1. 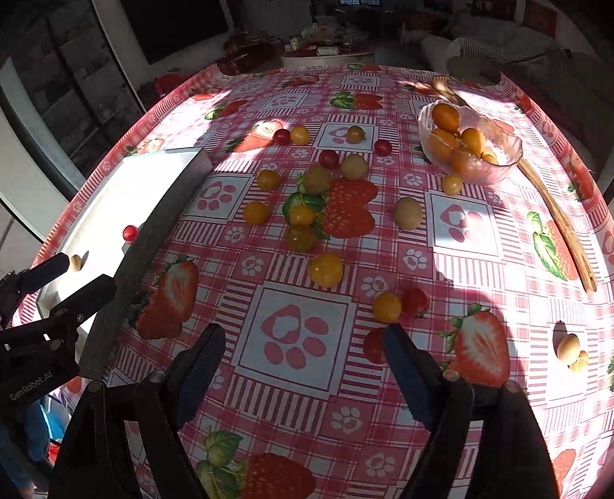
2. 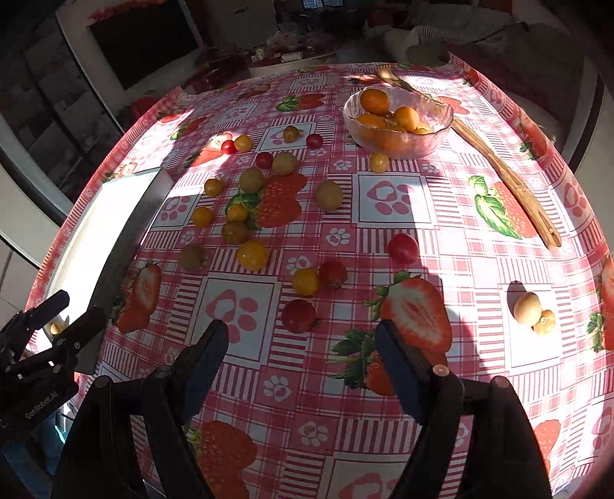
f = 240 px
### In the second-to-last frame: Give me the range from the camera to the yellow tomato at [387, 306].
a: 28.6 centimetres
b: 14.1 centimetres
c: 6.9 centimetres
b: 14.1 centimetres

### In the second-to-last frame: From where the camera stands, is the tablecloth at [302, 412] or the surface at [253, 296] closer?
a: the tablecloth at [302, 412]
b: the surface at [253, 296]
a: the tablecloth at [302, 412]

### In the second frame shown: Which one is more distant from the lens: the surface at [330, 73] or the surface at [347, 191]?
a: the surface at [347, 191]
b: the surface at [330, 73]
b: the surface at [330, 73]

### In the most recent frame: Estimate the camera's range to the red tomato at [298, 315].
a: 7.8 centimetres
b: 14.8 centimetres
b: 14.8 centimetres

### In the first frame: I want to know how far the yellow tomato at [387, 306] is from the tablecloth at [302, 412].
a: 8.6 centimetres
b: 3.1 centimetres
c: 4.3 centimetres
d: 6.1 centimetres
a: 8.6 centimetres

